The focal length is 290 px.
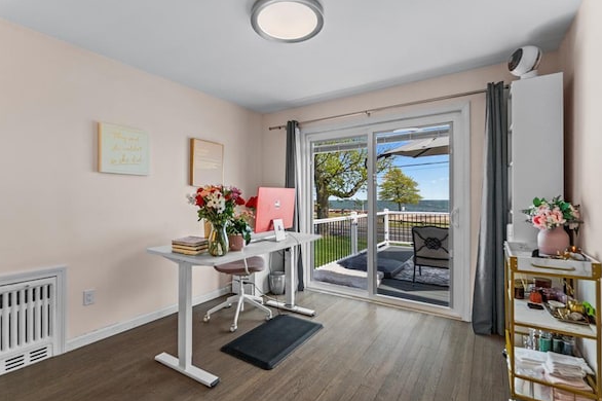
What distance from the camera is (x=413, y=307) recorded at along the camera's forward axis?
3.08 metres

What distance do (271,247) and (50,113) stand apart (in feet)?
6.44

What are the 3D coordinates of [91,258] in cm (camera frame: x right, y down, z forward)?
(-174, 49, 240)

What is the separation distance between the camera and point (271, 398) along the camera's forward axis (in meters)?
1.74

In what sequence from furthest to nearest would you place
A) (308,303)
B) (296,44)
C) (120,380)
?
(308,303), (296,44), (120,380)

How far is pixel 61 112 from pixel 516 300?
11.7ft

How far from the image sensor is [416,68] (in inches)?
106

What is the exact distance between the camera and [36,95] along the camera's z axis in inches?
83.3

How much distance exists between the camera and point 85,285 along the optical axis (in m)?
2.36

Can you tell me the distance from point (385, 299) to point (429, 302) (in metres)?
0.46

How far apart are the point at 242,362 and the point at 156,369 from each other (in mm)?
596

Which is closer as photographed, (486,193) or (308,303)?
(486,193)

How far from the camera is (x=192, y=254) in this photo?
6.68ft

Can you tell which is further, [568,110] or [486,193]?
[486,193]

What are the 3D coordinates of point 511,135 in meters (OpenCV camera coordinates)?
(1.72, -0.53, 2.33)

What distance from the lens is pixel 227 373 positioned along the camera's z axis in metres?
1.98

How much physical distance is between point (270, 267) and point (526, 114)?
10.1ft

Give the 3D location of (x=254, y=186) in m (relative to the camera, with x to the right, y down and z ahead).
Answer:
(-0.66, -0.20, 4.06)

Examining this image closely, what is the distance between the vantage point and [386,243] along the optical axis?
336 centimetres

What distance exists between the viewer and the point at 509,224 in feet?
7.82

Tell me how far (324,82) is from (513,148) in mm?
1834

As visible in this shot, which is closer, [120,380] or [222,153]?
[120,380]

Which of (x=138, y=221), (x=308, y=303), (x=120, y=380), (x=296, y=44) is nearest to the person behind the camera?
(x=120, y=380)
